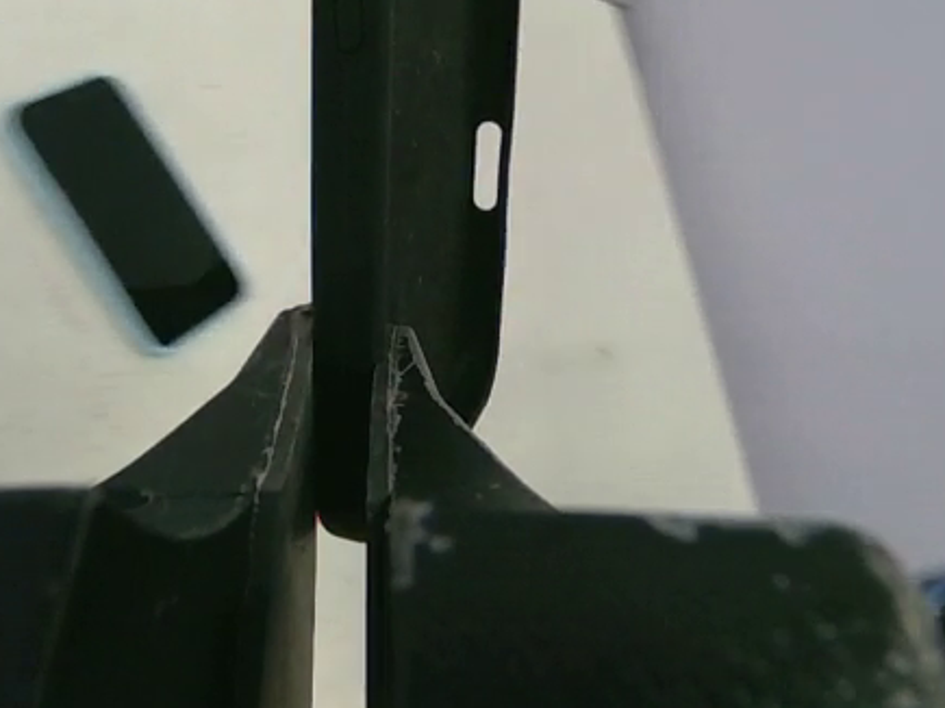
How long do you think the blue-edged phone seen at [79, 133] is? ~145 mm
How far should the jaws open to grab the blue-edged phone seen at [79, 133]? ~64 mm
